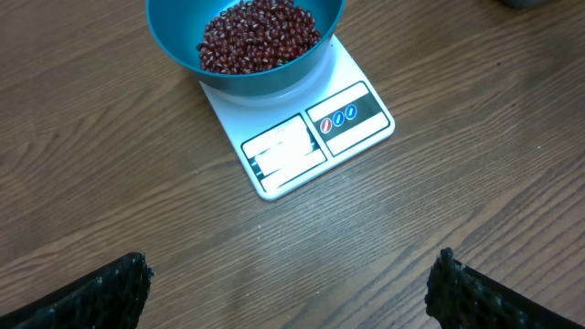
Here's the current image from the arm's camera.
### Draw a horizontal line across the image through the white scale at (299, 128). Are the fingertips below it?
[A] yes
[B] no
[A]

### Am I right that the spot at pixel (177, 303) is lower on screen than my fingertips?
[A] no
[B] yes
[B]

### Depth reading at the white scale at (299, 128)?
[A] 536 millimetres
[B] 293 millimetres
[B]

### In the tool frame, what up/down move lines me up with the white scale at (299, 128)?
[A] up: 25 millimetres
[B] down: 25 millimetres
[B]

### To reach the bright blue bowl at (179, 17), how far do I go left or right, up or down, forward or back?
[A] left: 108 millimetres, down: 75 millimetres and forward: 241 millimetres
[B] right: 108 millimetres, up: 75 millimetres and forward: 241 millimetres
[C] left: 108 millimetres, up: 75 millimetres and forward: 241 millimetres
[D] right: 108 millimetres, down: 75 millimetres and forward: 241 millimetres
[C]

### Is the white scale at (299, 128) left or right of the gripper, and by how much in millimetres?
Right: 6 millimetres.

